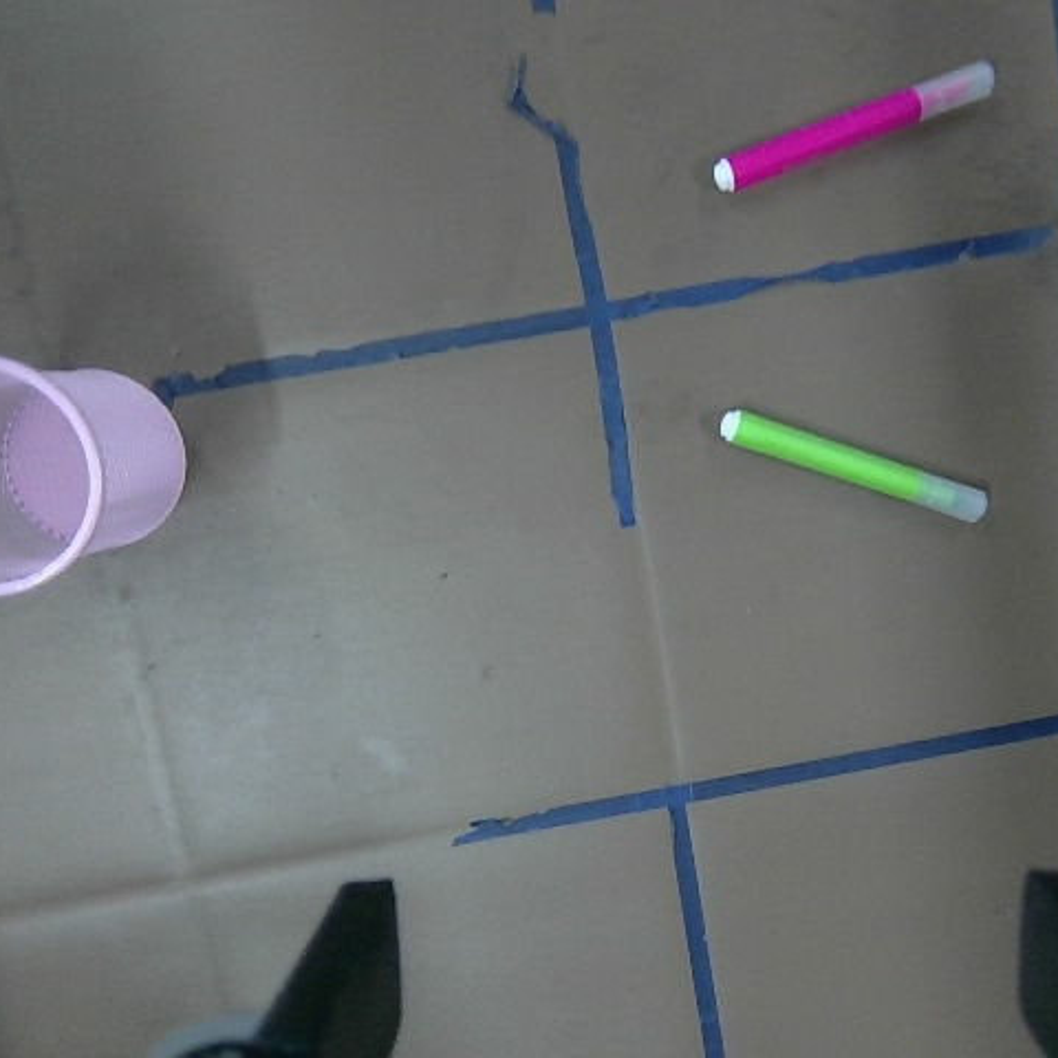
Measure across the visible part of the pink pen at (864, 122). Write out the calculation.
Real size: about 14.1 cm
Edges: (714, 179), (993, 75)
Size in the image = sqrt((993 - 714)^2 + (179 - 75)^2) = 298 px
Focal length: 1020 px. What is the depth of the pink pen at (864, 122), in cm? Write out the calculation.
Depth = focal length * real size / size in the image = 1020 * 14.1 / 298 = 48.3 cm
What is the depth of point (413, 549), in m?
0.495
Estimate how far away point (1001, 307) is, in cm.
49.8
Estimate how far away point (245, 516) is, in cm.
48.9
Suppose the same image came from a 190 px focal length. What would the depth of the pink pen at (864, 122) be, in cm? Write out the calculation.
Depth = focal length * real size / size in the image = 190 * 14.1 / 298 = 9.0 cm
